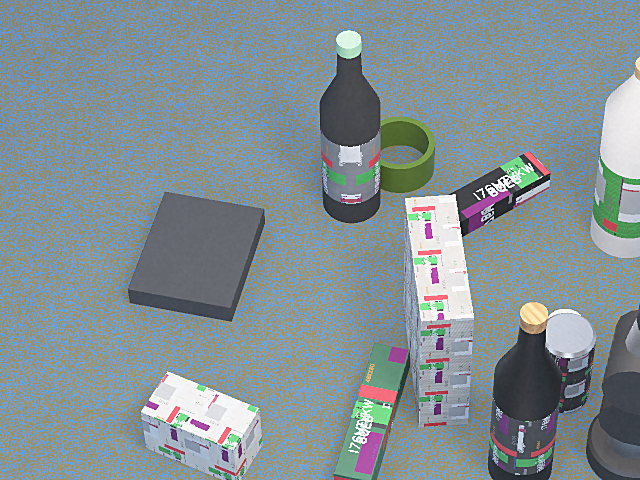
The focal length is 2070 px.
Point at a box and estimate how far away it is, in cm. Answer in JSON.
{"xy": [500, 191], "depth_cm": 267.6}
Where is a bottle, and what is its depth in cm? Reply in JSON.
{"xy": [350, 138], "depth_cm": 256.6}
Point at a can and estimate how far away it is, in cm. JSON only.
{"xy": [572, 356], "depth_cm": 240.6}
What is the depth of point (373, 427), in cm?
244.7
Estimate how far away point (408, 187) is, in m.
2.72
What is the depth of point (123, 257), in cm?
266.7
